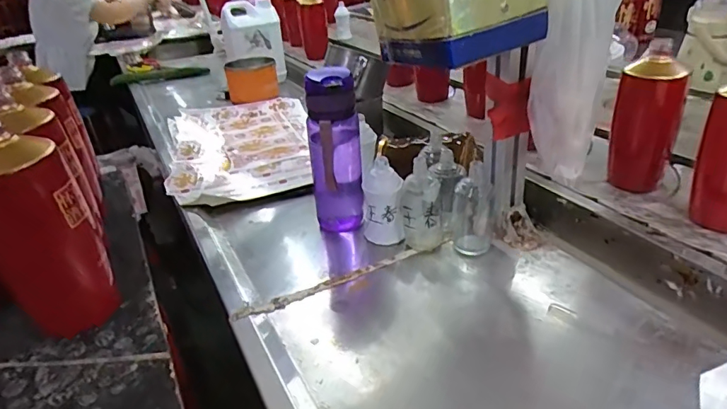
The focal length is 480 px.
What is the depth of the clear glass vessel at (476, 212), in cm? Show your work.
Endpoints: (471, 179), (468, 256)
Physical size ≈ 10.3 cm
Size in the image = √((471 - 468)² + (256 - 179)²) = 77 px
Depth = focal length · physical size / size in the image = 480 · 10.3 / 77 = 64.2 cm
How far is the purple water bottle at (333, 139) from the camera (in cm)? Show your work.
Endpoints: (328, 66), (340, 232)
Physical size ≈ 22.7 cm
Size in the image = √((340 - 328)² + (232 - 66)²) = 166 px
Depth = focal length · physical size / size in the image = 480 · 22.7 / 166 = 65.6 cm
